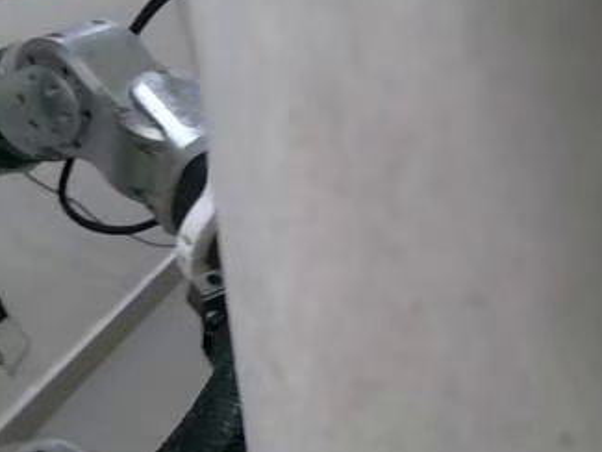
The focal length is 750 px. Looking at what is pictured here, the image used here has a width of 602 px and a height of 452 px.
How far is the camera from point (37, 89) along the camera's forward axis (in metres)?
0.362

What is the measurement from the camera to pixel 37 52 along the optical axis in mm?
359

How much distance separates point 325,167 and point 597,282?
2.0cm

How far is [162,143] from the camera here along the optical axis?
340mm

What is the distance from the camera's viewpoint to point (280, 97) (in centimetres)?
5.1

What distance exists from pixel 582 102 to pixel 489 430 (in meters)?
0.024

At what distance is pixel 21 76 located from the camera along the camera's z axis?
0.363 meters

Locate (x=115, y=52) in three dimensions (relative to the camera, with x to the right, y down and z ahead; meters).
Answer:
(-0.086, -0.082, 0.372)

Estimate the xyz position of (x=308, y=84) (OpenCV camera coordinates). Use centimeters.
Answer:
(0.1, -0.9, 4.9)

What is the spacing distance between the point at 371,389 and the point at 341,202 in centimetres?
1.4

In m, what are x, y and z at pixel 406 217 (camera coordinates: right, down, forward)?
(0.007, -0.001, 0.048)

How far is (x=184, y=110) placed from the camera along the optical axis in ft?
1.145

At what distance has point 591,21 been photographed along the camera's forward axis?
0.136 ft

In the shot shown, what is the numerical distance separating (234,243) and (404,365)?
1.7 centimetres

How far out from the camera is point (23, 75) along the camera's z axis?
1.189ft

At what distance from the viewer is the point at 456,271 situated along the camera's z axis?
0.048m

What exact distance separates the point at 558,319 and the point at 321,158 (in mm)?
19
